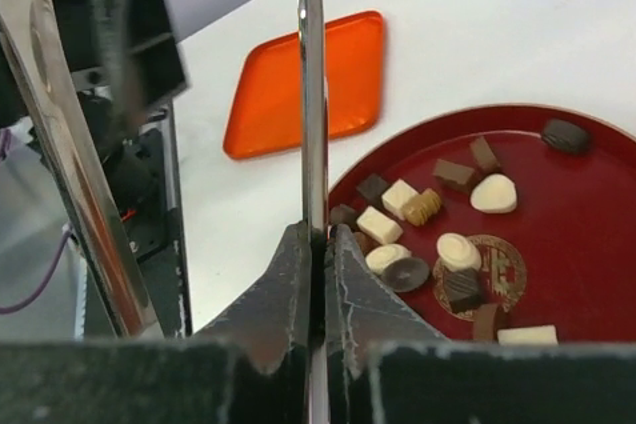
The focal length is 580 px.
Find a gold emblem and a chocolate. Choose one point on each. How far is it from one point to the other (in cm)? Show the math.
Gold emblem: pixel (504, 264), depth ≈ 42.6 cm
Chocolate: pixel (456, 175), depth ≈ 47.0 cm
Offset across the image ≈ 7.0 cm
Depth offset = 47.0 - 42.6 = 4.4 cm
Straight-line distance = √(offset across the image² + depth offset²) = √(7.0² + 4.4²) = 8.3 cm
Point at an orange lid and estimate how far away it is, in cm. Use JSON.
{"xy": [264, 122], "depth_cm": 65.4}
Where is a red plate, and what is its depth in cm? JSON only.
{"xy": [602, 262], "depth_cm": 39.7}
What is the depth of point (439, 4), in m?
0.649
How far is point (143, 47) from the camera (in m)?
0.233
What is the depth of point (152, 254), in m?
0.600
